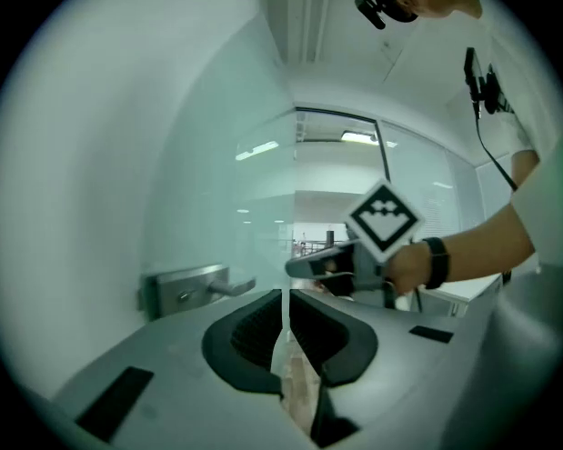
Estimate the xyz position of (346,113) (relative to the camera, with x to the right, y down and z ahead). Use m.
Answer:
(0.661, -1.133, 1.076)

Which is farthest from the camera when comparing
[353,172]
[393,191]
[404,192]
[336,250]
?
[353,172]

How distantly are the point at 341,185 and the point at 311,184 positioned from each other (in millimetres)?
705

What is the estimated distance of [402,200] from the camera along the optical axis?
126mm

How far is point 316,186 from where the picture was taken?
2969 millimetres

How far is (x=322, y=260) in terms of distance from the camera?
0.19 meters

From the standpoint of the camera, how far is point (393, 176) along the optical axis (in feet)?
3.37

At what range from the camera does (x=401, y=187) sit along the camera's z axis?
102.6 centimetres

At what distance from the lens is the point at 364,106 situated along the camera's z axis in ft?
3.55

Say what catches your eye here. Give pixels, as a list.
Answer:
- handle (233, 287)

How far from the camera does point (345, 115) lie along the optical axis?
42.77 inches

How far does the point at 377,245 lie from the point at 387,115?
1941 millimetres

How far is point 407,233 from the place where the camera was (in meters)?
0.12

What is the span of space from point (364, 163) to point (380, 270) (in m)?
3.59

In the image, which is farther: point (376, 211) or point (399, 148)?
point (399, 148)

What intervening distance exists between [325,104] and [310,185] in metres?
1.93

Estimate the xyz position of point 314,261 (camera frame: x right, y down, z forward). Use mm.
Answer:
(48, 54, 198)

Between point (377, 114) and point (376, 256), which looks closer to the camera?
point (376, 256)
